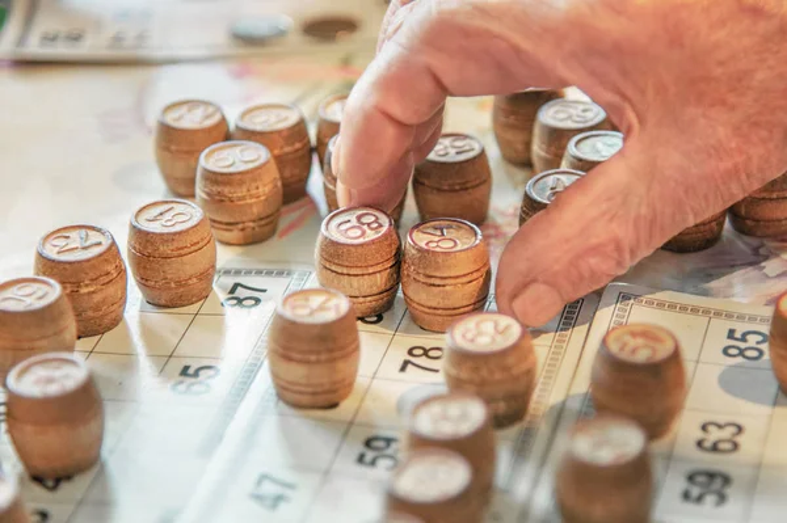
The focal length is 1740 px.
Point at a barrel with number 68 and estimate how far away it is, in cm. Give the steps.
Pixel: (360, 257)
Edge pixels: (345, 209), (377, 313)
Span in pixels = √((377 - 345)² + (313 - 209)²) = 109 px
Actual span ≈ 2.7 cm
Distance = focal length × actual span / span in pixels = 1740 × 2.7 / 109 = 43.1 cm
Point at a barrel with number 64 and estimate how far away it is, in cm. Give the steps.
Pixel: (314, 349)
Edge pixels: (311, 408), (316, 289)
Span in pixels = √((316 - 311)² + (408 - 289)²) = 119 px
Actual span ≈ 2.8 cm
Distance = focal length × actual span / span in pixels = 1740 × 2.8 / 119 = 40.9 cm
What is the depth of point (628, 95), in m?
0.398
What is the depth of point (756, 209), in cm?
46.6
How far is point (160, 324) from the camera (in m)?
0.442
